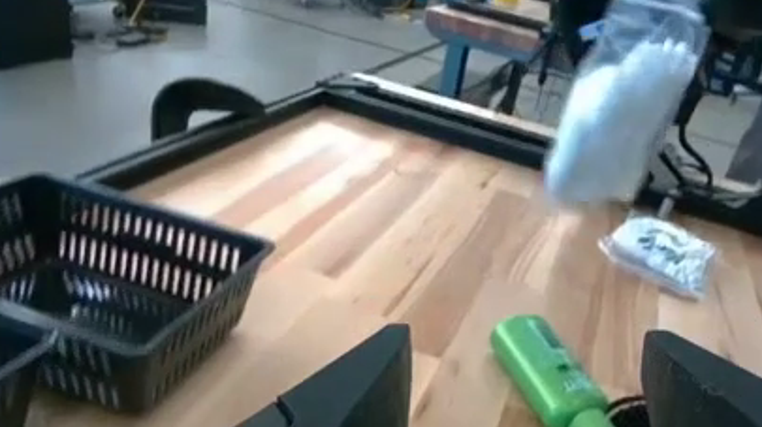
<question>Does hugging the right side of the frame give more or less clearance from the packet located at 623,74 than hugging the left side? Format: JSON</question>
<answer>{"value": "less"}</answer>
<question>Is the gripper's horizontal pixel coordinate larger or smaller than the packet located at 623,74's, when x is measured from the left edge of the camera image? Format: JSON</question>
<answer>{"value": "smaller"}</answer>
<question>Does the green bottle located at 548,379 lie within pixel columns width / 2 to width? Format: JSON</question>
<answer>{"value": "yes"}</answer>
